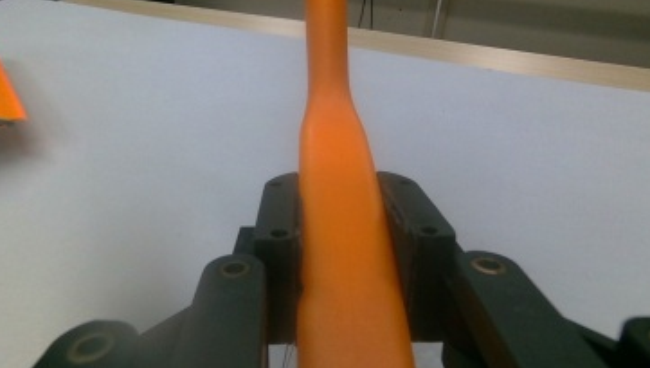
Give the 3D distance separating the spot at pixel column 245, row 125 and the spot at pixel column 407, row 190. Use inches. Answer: 7.7 inches
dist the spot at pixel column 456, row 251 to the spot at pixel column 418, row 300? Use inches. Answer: 0.5 inches
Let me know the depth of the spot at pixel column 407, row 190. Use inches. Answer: 3.9 inches
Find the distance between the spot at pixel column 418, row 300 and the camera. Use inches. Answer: 3.2 inches
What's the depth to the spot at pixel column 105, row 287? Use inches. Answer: 6.8 inches
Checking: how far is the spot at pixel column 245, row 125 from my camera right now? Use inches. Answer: 10.8 inches
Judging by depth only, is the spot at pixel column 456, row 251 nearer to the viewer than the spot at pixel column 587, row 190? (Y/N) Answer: Y
